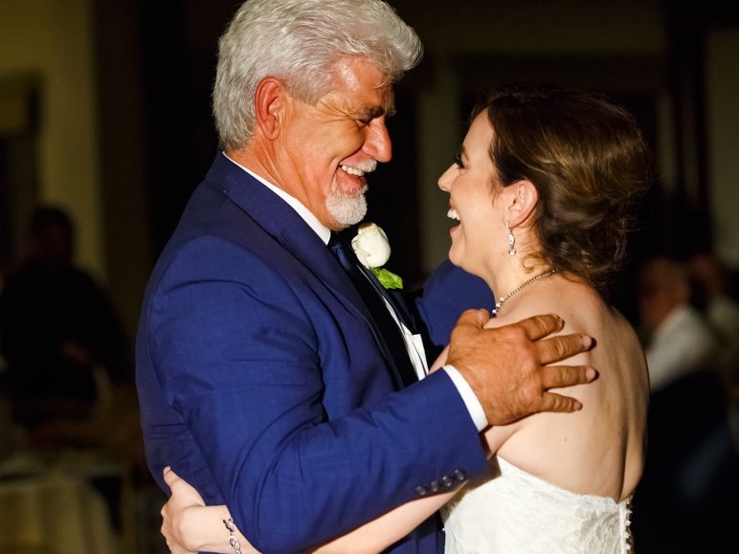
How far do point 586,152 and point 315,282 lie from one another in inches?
16.5

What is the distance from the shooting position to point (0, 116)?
8.58m

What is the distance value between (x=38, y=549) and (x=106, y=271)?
2.81 m

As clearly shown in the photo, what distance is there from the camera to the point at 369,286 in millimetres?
1933

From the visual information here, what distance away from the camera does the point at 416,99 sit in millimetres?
8255

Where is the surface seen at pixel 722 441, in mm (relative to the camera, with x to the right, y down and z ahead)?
(1510, 706, 5635)

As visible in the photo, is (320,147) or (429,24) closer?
(320,147)

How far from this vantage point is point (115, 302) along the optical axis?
24.5 feet

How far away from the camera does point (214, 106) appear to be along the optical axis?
185 centimetres

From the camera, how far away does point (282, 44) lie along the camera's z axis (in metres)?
1.72

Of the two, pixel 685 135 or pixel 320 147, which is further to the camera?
pixel 685 135

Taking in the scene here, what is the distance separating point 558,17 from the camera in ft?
28.3

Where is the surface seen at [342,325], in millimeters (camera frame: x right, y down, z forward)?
(-34, 60, 1643)

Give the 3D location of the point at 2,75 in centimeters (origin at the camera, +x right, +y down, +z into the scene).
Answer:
(-236, -130, 863)

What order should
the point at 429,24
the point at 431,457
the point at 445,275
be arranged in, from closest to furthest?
the point at 431,457, the point at 445,275, the point at 429,24

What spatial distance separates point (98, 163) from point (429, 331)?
5.65 m

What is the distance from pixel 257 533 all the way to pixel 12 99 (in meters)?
7.38

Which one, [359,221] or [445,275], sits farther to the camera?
[445,275]

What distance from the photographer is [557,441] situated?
1.78 meters

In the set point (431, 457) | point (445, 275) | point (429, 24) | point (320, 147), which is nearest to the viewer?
point (431, 457)

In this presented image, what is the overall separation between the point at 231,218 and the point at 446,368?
0.36m

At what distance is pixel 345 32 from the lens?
5.69ft

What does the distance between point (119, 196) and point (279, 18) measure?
5948 millimetres
